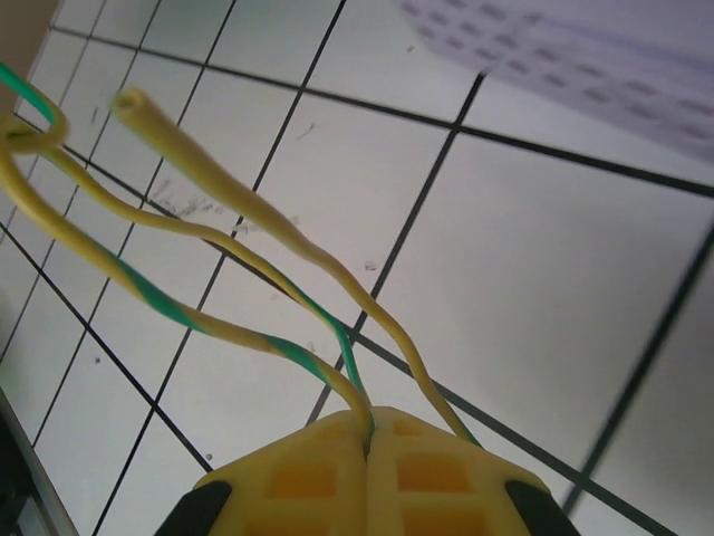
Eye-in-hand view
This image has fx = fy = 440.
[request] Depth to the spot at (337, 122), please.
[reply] 9 inches
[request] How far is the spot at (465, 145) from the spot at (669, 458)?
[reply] 5 inches
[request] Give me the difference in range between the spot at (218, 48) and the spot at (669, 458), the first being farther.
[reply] 6 inches
